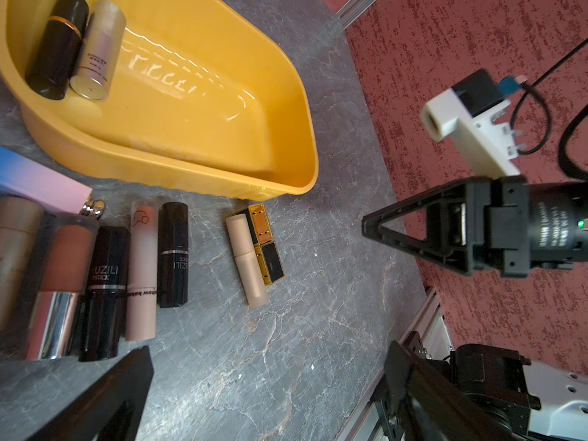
**Question:** Robot, how far are your fingertips from the beige tube at (249, 264), in metres? Answer in a sentence.
**Answer:** Distance from the claw tips to the beige tube at (249, 264) is estimated at 0.145 meters.

**Question:** Robot, how far are your fingertips from the blue-to-pink carton at (3, 166), in metres? Answer in a sentence.
**Answer:** Distance from the claw tips to the blue-to-pink carton at (3, 166) is estimated at 0.170 meters.

